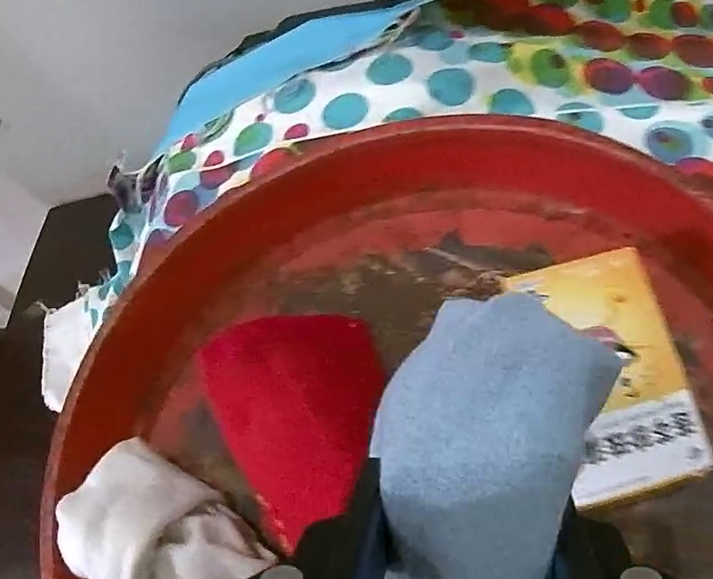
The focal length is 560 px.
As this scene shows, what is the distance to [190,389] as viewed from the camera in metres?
0.241

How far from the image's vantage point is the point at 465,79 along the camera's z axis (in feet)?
0.853

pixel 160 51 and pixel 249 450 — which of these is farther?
pixel 160 51

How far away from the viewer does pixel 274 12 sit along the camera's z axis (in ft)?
1.177

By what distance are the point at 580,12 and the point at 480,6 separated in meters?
0.059

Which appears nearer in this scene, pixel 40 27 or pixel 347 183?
pixel 347 183

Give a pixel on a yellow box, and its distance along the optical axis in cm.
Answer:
[642, 407], 15.0 cm

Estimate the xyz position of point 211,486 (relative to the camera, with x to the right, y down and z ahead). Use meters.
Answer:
(-0.062, 0.080, 0.215)

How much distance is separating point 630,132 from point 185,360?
0.235m

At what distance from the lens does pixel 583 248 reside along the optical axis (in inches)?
8.43

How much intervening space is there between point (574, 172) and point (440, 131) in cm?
5.7

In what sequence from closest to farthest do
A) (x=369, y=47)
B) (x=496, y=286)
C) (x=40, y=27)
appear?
(x=496, y=286) < (x=369, y=47) < (x=40, y=27)

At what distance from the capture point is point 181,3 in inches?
14.12

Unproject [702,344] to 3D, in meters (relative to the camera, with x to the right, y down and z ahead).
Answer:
(0.129, 0.020, 0.179)

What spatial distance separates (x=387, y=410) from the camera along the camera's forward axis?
108 mm

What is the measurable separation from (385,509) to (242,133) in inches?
9.13

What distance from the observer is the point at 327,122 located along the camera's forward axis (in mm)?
266

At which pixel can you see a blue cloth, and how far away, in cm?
[483, 443], 9.6 cm

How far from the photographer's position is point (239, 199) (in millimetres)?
235
